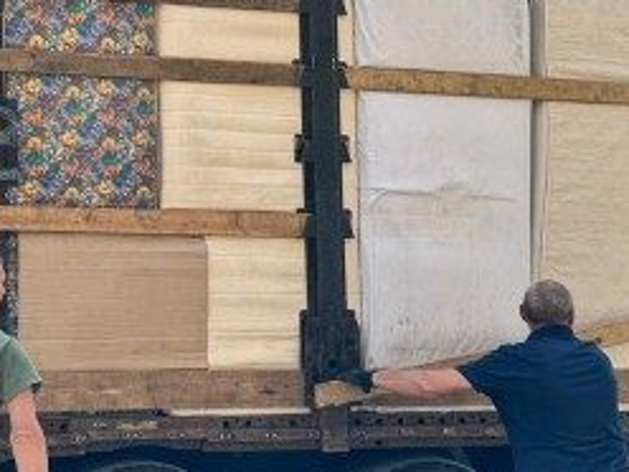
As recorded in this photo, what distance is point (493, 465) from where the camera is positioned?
677 centimetres

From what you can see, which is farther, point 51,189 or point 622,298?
point 622,298

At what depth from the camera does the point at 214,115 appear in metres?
5.77

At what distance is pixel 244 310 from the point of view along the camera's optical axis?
5824 mm

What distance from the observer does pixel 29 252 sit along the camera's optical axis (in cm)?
539

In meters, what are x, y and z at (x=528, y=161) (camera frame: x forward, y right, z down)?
(6.46, 0.85, -0.31)

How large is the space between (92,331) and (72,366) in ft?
0.48

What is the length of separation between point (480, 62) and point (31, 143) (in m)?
1.93

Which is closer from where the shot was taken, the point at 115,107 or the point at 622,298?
the point at 115,107

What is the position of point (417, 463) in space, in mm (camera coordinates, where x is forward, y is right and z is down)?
(6351, 396, 900)

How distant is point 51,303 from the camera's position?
17.8 ft

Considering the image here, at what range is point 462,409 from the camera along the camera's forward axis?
641 cm

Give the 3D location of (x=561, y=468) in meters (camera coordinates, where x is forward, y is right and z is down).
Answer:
(5.39, 0.81, 0.77)

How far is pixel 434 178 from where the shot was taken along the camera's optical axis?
622 centimetres

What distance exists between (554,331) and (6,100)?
6.77ft

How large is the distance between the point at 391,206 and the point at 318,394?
790mm

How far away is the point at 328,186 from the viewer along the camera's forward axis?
595cm

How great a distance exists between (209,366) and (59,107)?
110 centimetres

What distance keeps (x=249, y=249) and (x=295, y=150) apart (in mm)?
421

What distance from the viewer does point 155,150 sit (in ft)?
18.6
